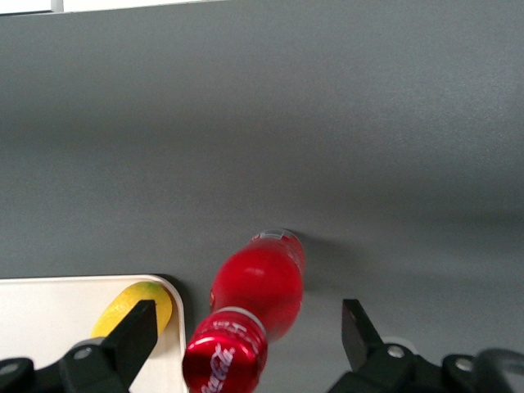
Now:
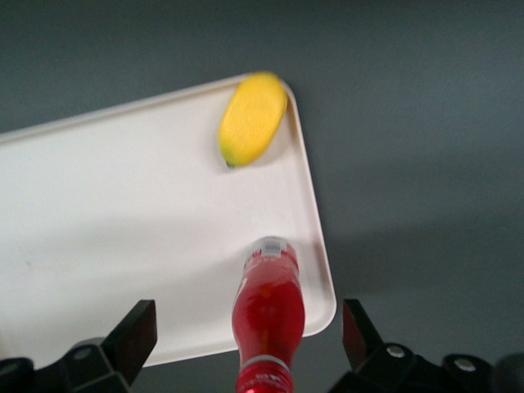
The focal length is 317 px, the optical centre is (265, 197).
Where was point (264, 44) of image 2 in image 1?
[172, 243]
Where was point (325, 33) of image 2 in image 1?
[233, 243]
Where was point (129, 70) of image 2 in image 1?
[43, 242]
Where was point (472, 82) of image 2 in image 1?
[384, 321]
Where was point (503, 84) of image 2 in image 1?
[417, 331]
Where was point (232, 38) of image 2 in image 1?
[143, 232]
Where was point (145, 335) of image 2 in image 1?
on the gripper
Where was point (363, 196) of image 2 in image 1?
out of view
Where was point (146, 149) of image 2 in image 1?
[44, 318]
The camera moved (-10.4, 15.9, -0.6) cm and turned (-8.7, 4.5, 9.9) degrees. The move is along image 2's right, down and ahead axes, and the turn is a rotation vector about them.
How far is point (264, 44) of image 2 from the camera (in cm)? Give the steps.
In image 1: (172, 243)
Lens distortion: small
With the camera's turn undone = (172, 243) rotated by (8.7, -4.5, -9.9) degrees = (151, 213)
Shift in y = 213 - 44 = 169 px
Pixels from centre = 213 - 197 = 16 px
Depth = (focal length * move down - pixels from centre * move ahead) / shift = (317 * 15.9 - 16 * (-0.6)) / 169 = (5040.3 - (-9.6)) / 169 = 5049.9 / 169 = 29.9 cm
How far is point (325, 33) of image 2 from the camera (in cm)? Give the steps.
In image 1: (233, 243)
Lens distortion: small
With the camera's turn undone = (233, 243) rotated by (8.7, -4.5, -9.9) degrees = (212, 202)
Shift in y = 202 - 33 = 169 px
Pixels from centre = 202 - 197 = 5 px
Depth = (focal length * move down - pixels from centre * move ahead) / shift = (317 * 15.9 - 5 * (-0.6)) / 169 = (5040.3 - (-3)) / 169 = 5043.3 / 169 = 29.8 cm
